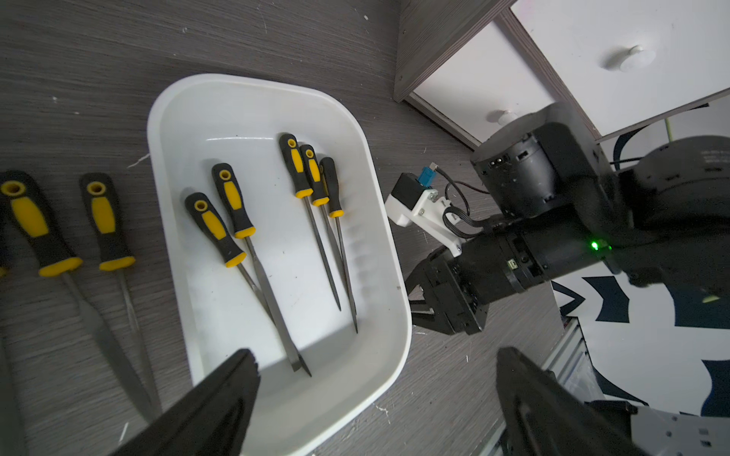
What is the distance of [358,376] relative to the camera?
0.704 ft

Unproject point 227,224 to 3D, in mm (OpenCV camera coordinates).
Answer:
(-122, 4, 216)

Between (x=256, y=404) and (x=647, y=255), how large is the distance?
0.910 ft

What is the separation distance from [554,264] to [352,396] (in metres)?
0.178

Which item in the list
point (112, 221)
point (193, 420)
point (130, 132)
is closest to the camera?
point (193, 420)

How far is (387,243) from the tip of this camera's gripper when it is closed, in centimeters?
14.7

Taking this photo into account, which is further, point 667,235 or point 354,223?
point 354,223

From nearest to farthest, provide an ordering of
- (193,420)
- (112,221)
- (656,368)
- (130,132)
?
(193,420) → (112,221) → (130,132) → (656,368)

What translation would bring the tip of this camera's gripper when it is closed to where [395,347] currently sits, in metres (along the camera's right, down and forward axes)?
(0.021, 0.055, 0.129)

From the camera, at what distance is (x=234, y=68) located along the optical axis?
10.00 inches

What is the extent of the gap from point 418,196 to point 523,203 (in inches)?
3.48

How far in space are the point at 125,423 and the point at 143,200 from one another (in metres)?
0.138

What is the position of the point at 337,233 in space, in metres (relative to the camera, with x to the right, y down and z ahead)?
(-0.037, 0.014, 0.280)

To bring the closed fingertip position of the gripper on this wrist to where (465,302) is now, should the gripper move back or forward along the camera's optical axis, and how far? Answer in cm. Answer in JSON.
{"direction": "forward", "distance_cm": 11.4}

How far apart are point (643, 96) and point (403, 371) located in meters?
0.471

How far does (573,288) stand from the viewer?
630 mm

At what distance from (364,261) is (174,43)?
0.254 metres

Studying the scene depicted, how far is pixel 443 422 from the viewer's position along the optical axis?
0.316 meters

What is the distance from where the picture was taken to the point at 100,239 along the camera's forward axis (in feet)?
0.541

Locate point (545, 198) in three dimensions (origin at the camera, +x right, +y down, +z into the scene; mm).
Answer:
(120, -13, 177)

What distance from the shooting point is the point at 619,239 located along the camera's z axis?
0.158 m

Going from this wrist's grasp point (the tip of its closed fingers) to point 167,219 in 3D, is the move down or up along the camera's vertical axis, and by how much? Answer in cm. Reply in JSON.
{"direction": "up", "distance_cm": 5.1}

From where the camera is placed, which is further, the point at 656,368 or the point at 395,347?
the point at 656,368

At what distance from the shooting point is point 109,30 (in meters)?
0.199

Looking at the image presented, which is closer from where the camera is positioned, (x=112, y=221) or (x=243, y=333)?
(x=112, y=221)

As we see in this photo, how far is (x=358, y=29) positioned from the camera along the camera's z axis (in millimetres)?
379

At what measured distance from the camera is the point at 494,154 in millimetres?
175
